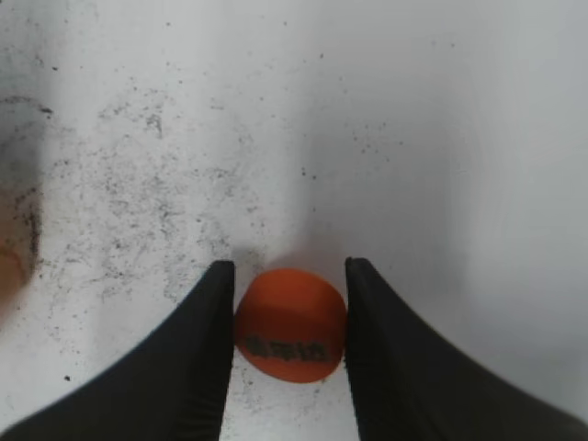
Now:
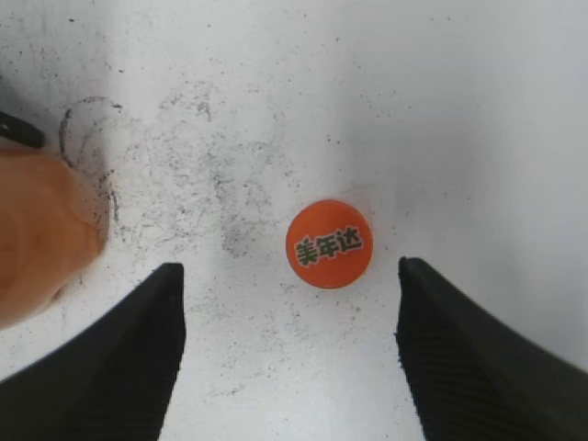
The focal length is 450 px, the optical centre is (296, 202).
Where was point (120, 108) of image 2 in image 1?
[50, 114]
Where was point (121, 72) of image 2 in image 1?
[55, 69]
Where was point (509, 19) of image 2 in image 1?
[522, 52]
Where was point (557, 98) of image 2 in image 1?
[570, 148]
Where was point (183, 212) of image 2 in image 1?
[118, 247]
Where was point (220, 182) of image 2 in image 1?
[167, 213]
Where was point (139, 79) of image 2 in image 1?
[76, 80]
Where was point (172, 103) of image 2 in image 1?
[115, 112]
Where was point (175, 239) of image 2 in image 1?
[105, 279]
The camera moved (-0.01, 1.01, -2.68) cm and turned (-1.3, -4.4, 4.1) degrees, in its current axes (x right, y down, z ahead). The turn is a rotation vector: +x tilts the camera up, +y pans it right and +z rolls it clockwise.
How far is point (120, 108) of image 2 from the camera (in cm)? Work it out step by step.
Same point in image 1: (50, 114)
Lens distortion: small
With the camera's turn undone = (50, 114) rotated by (1.3, 4.4, -4.1) degrees = (87, 123)
Shift in x = 87 − 120 = -33 px
Pixels from centre = 87 − 296 = -209 px
Depth = (focal length × move right − pixels from centre × move ahead) / shift = (450 × (-0.01) − (-209) × (-2.68)) / (-33) = (-4.5 − 560.12) / (-33) = -564.62 / (-33) = 17.1 cm
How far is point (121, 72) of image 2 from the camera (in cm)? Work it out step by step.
Same point in image 1: (55, 69)
Lens distortion: small
With the camera's turn undone = (55, 69) rotated by (1.3, 4.4, -4.1) degrees = (88, 79)
Shift in x = 88 − 121 = -33 px
Pixels from centre = 88 − 296 = -208 px
Depth = (focal length × move right − pixels from centre × move ahead) / shift = (450 × (-0.01) − (-208) × (-2.68)) / (-33) = (-4.5 − 557.44) / (-33) = -561.94 / (-33) = 17.0 cm
